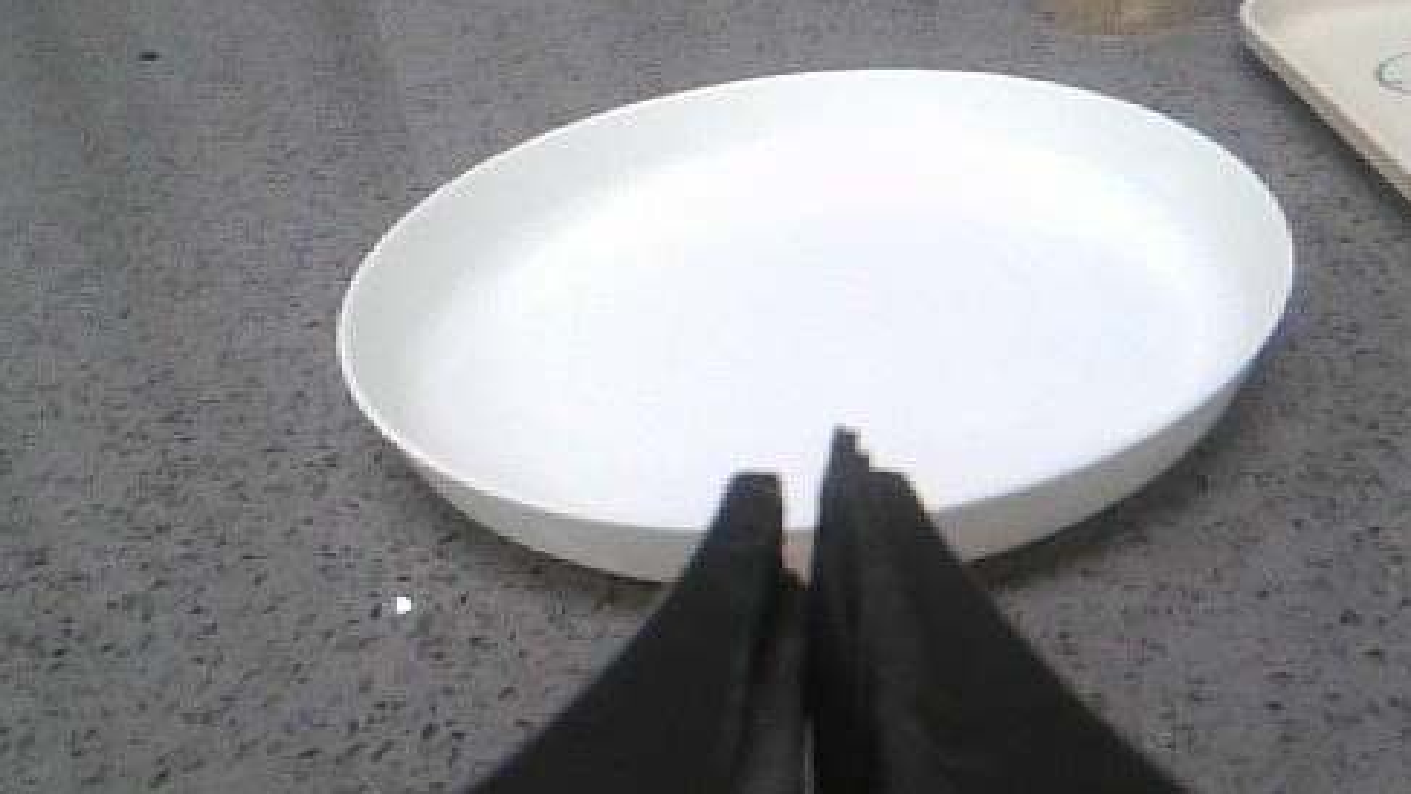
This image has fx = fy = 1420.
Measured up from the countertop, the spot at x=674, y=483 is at 0.0 centimetres.
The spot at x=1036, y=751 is 8.8 centimetres above the countertop.
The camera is 14.7 centimetres above the countertop.
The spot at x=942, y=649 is 8.5 centimetres above the countertop.
